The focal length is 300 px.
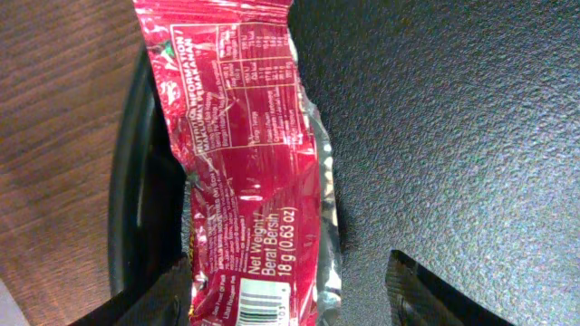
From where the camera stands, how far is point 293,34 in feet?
0.32

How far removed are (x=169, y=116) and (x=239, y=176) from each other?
1.12 inches

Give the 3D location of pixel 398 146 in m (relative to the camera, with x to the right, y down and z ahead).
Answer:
(0.038, -0.006, 0.103)

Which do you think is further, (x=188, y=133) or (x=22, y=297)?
(x=22, y=297)

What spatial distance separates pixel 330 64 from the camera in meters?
0.10

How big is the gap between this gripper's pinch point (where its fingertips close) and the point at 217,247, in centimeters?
2.4

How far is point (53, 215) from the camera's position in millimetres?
116

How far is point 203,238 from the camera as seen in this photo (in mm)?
99

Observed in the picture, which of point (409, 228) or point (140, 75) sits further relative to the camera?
point (409, 228)

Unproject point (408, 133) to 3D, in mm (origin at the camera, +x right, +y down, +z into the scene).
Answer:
(41, -10, 102)

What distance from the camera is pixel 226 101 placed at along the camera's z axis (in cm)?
9.2

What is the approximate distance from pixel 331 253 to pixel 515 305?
0.251ft

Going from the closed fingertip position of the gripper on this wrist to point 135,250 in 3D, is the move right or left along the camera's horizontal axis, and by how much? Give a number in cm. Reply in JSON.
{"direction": "left", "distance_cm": 4.9}

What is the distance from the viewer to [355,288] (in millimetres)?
114

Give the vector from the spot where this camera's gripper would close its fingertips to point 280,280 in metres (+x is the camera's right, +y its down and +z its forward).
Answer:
(-0.003, 0.006, 0.003)

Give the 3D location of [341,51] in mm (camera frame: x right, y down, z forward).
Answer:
(17, -37, 98)

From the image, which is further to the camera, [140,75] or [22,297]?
[22,297]

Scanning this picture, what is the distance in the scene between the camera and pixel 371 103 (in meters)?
0.10

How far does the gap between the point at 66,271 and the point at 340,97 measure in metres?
0.13

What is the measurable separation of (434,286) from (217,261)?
0.215 feet

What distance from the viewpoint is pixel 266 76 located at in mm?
94

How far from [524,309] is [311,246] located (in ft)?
0.29

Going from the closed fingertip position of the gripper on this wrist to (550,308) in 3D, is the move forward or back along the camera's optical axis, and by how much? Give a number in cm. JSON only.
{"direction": "forward", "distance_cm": 1.8}

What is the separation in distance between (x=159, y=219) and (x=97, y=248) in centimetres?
4.2

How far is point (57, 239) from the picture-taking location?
0.387 ft
